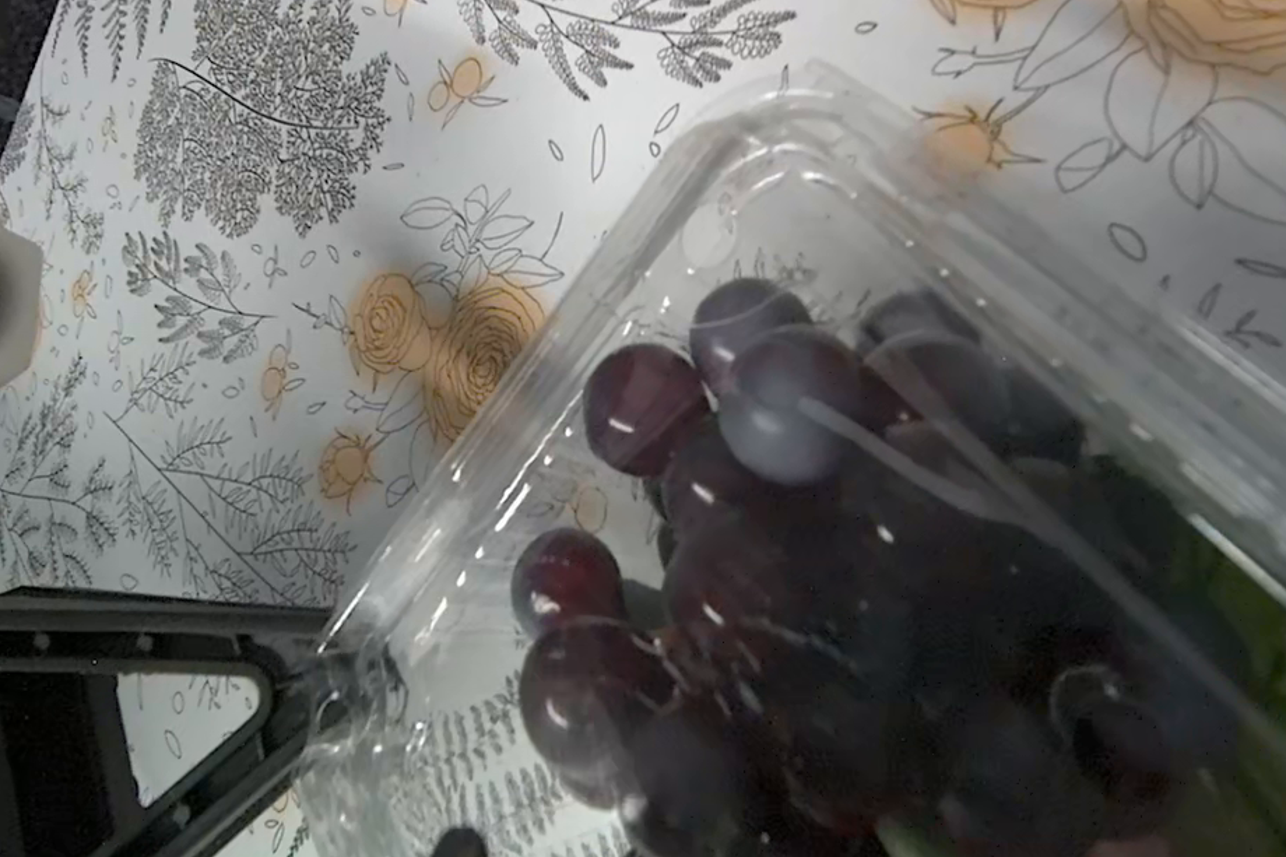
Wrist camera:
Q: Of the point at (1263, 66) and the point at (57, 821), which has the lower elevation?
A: point at (1263, 66)
